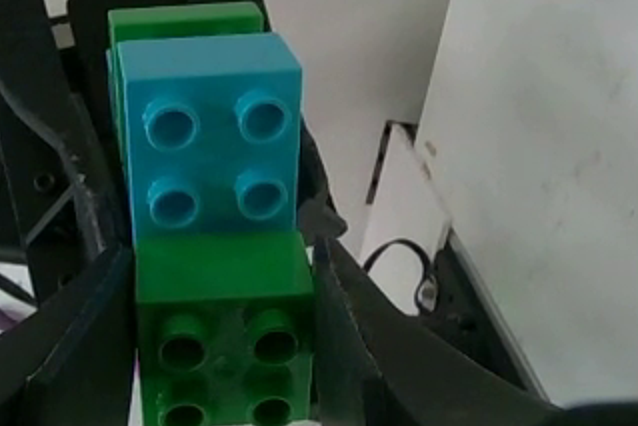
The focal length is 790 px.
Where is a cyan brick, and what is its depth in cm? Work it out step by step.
Location: (209, 103)
Opposite edges: (207, 36), (219, 232)
Size in pixels = √((219 − 207)² + (232 − 36)²) = 196 px
Real size ≈ 3.6 cm
Distance = focal length × real size ÷ size in pixels = 790 × 3.6 ÷ 196 = 14.5 cm
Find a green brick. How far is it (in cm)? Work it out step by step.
Location: (223, 299)
Opposite edges: (222, 236), (230, 424)
Size in pixels = √((230 − 222)² + (424 − 236)²) = 188 px
Real size ≈ 3.3 cm
Distance = focal length × real size ÷ size in pixels = 790 × 3.3 ÷ 188 = 13.9 cm
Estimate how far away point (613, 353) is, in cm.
36.0
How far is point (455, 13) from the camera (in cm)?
63.3
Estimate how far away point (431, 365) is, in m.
0.086
